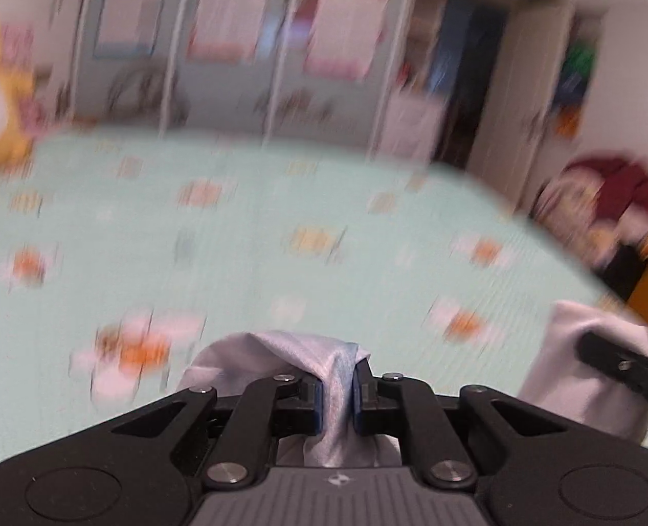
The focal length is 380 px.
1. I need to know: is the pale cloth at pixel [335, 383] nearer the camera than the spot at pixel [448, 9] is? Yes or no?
Yes
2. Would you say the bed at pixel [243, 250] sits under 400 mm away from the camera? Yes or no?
No
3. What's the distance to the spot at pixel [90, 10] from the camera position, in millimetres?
1560 mm
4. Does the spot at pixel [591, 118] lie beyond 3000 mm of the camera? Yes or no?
No
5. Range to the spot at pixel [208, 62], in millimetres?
1995 mm
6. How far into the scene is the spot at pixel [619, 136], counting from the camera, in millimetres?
1787 mm
